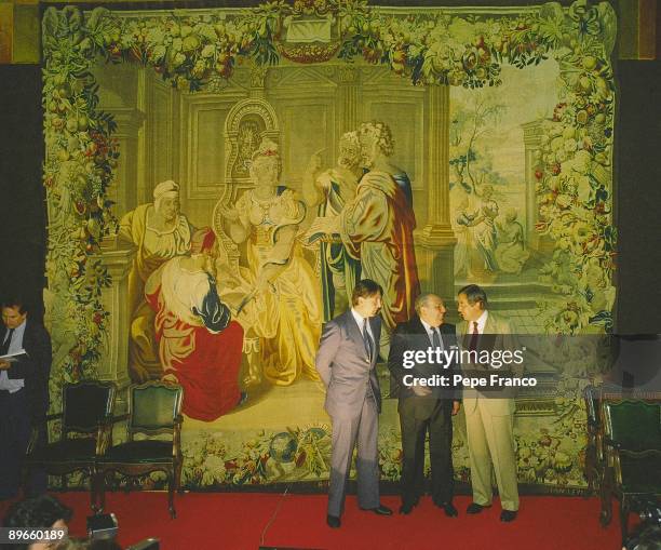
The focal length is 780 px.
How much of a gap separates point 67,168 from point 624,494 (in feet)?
18.1

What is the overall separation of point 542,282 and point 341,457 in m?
2.50

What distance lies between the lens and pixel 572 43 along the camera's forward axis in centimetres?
705

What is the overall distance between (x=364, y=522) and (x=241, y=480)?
1471 mm

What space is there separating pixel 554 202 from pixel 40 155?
481 cm

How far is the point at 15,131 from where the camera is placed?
24.0 feet

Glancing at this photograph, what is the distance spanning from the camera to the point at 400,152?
7188 mm

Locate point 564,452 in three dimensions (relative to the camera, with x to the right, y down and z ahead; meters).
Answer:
(2.13, 1.61, 7.05)

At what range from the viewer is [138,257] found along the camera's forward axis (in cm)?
732

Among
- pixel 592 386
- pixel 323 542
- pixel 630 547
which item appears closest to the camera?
pixel 630 547

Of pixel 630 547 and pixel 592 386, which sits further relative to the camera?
pixel 592 386

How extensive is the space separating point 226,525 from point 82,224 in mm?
3076

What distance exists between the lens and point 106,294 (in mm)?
7320

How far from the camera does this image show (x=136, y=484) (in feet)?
23.7

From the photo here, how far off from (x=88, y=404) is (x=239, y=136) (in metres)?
2.80

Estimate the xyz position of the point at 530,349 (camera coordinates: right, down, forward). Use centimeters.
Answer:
(184, 68, 712)

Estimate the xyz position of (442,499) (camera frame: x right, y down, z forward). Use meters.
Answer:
(0.92, 1.85, 6.40)

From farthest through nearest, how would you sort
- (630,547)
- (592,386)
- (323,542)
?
(592,386) → (323,542) → (630,547)

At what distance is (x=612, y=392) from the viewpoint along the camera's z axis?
6.97 m

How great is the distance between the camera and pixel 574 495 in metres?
7.00

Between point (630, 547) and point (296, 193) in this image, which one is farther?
point (296, 193)

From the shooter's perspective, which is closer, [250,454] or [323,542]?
[323,542]

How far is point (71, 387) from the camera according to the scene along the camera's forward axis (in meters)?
6.98
